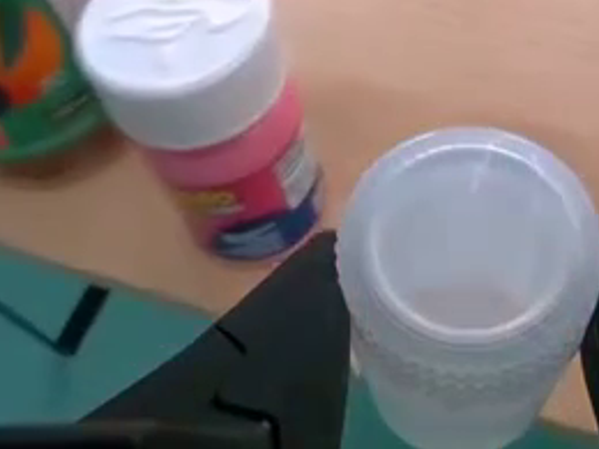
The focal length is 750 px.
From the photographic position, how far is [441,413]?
0.335 ft

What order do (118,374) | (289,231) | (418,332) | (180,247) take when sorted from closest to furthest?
(418,332)
(289,231)
(180,247)
(118,374)

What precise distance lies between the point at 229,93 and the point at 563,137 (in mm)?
107

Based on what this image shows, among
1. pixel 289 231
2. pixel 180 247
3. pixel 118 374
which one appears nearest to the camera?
pixel 289 231

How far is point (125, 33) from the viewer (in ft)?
0.481

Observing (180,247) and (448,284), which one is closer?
(448,284)

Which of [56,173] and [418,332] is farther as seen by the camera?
[56,173]

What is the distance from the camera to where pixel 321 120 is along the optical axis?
223 millimetres

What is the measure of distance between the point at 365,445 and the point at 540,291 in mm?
249

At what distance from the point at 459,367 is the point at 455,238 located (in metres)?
0.015

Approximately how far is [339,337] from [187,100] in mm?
69

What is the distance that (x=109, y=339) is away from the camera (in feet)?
1.213

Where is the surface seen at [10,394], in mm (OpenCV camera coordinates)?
(-127, 75, 366)

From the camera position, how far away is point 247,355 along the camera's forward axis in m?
0.071

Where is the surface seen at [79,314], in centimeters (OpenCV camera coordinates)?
(-10.1, 4.1, 37.7)

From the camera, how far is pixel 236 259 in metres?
0.201

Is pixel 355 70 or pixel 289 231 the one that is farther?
pixel 355 70

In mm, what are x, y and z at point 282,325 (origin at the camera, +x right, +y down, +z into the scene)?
(-1, 10, 77)

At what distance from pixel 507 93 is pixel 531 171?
13.3cm

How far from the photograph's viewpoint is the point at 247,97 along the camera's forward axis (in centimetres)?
14.7

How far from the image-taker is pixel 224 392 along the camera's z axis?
0.065 meters

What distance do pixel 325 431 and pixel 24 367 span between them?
318 mm

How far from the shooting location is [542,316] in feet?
0.282
